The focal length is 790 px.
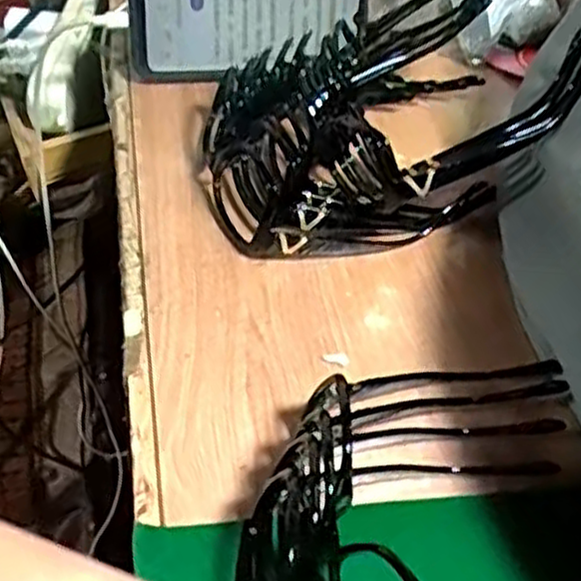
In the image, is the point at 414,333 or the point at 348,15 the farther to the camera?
the point at 348,15

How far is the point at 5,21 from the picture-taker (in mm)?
626

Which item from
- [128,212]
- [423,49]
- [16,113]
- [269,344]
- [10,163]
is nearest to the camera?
[269,344]

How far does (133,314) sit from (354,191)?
0.529 feet

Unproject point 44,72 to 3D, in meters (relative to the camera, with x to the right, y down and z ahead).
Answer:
(-0.178, -0.158, 0.568)

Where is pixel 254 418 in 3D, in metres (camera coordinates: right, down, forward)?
(-0.017, 0.061, 0.376)

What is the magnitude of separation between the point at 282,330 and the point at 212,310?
3.8cm

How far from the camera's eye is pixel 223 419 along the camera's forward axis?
376mm

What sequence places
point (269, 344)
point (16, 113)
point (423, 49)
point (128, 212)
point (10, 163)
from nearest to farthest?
1. point (269, 344)
2. point (128, 212)
3. point (423, 49)
4. point (16, 113)
5. point (10, 163)

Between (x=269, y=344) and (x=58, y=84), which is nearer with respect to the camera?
(x=269, y=344)

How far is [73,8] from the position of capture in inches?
25.24

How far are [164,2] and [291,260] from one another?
206mm

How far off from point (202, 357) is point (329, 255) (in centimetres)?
10.1

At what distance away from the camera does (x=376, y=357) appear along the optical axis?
416mm

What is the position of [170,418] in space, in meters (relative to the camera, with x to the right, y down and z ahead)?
(-0.057, 0.061, 0.373)

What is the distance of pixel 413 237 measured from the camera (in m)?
0.47

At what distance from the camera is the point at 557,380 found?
0.39 m

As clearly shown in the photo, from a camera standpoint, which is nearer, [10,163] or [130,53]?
[130,53]

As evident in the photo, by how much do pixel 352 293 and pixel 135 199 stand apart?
13.9 cm

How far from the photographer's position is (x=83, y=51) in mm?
593

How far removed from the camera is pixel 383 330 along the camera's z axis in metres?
0.43

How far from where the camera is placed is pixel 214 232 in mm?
450

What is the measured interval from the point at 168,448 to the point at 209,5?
0.31 meters
